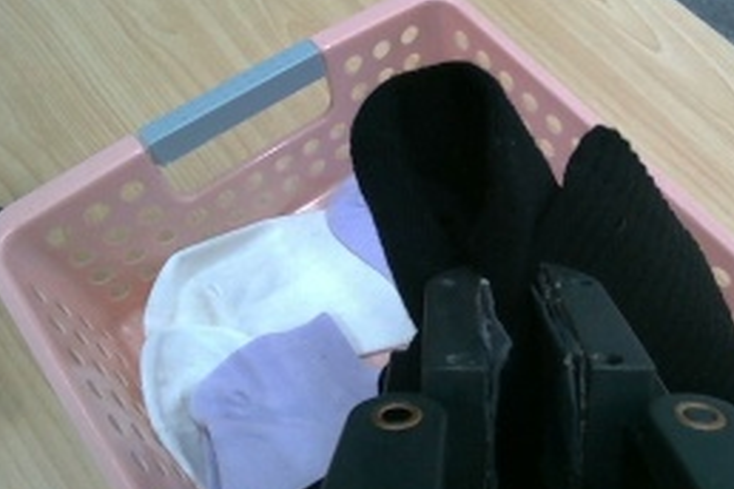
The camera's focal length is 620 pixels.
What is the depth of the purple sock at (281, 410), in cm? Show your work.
Real span ≈ 7.4 cm
Endpoints: (217, 467), (351, 348)
Span in pixels = √((351 - 217)² + (467 - 348)²) = 179 px
Depth = focal length × real span / span in pixels = 620 × 7.4 / 179 = 25.6 cm
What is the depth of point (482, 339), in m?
0.082
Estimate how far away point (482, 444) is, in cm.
7.7
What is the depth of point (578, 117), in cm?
24.7
